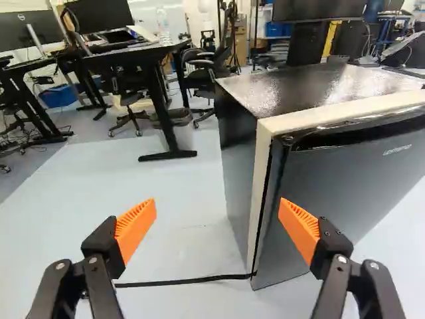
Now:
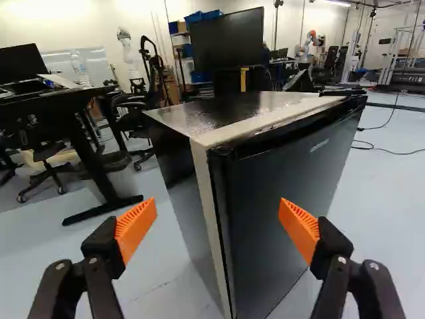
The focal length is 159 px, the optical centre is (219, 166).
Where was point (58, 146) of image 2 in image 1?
[138, 95]
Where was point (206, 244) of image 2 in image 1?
[246, 208]
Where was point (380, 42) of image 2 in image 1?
out of view
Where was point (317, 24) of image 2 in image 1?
out of view
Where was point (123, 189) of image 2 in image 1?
[183, 142]
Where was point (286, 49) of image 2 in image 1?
[401, 0]
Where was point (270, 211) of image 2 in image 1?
[315, 200]
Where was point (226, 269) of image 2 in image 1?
[259, 233]
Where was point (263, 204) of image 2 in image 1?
[310, 192]
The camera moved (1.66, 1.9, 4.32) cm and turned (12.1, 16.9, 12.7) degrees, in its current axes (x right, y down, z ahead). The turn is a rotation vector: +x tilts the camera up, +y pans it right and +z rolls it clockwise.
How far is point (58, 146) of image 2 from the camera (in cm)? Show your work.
Same point in image 1: (138, 95)
Lens distortion: small
Without the rotation = (138, 95) rotated by (-12.1, -16.9, -12.7) degrees = (61, 148)
Shift in x = 61 − 58 = 3 px, too small to triangulate
Estimated depth ≈ 146.0 cm
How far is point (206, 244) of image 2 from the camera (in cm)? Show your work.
Same point in image 1: (246, 208)
Lens distortion: small
Without the rotation = (246, 208) rotated by (-12.1, -16.9, -12.7) degrees = (212, 243)
Shift in x = 212 − 206 = 6 px, too small to triangulate
Estimated depth ≈ 41.4 cm
